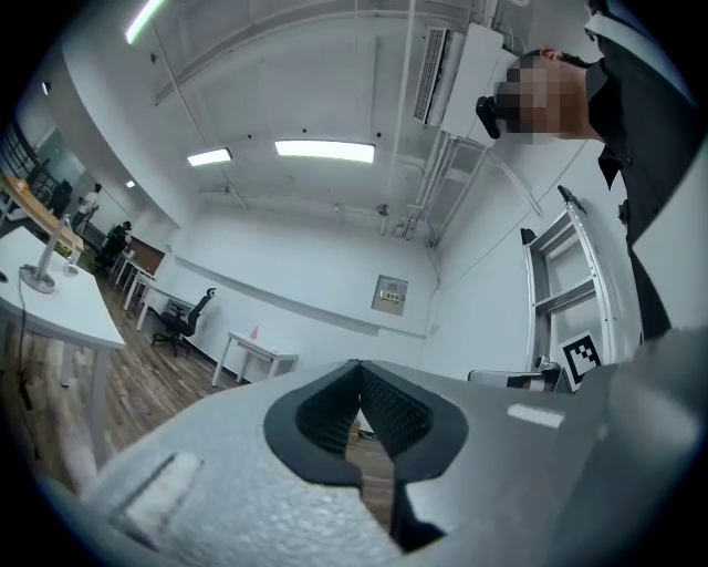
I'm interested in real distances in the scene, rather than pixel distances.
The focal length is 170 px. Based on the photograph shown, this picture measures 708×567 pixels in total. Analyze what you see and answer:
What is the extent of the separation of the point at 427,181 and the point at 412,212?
20.02 inches

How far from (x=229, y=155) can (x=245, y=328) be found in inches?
101.34

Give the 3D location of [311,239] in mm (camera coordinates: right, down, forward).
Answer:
(-759, -633, 2721)

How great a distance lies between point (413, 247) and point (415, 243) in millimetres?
106

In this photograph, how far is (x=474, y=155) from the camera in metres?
1.384

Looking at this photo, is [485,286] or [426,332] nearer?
[485,286]

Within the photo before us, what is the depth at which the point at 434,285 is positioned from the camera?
236.2cm

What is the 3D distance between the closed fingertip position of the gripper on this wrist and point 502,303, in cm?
137.9

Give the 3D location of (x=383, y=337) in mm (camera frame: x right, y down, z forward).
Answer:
(357, 796, 2113)

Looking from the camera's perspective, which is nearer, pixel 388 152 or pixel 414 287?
pixel 388 152

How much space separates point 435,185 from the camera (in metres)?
1.790

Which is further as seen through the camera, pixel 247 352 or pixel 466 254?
pixel 247 352

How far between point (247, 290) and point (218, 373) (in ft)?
4.565

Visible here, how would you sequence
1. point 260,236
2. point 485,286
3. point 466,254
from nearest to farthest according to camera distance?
point 485,286 < point 466,254 < point 260,236

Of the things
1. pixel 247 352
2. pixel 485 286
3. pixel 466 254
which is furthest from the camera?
pixel 247 352

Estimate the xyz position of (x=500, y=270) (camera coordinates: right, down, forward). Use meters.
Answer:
(1.137, -0.050, 1.071)

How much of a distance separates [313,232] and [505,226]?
2.636 m

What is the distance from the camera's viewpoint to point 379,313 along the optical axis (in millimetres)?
2223

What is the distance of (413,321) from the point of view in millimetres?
2158

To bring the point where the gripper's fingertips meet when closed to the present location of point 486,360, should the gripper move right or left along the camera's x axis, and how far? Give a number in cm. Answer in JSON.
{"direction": "right", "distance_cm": 95.4}

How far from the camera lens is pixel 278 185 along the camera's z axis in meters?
2.671

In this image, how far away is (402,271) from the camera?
96.87 inches

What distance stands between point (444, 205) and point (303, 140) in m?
1.946

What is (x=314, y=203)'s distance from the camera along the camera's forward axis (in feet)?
8.651

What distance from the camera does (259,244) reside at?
2.719 m

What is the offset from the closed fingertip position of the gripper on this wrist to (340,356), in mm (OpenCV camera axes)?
(-225, 1006, 1991)

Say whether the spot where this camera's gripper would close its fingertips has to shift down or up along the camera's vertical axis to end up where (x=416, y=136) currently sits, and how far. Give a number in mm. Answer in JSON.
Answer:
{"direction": "up", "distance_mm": 1692}
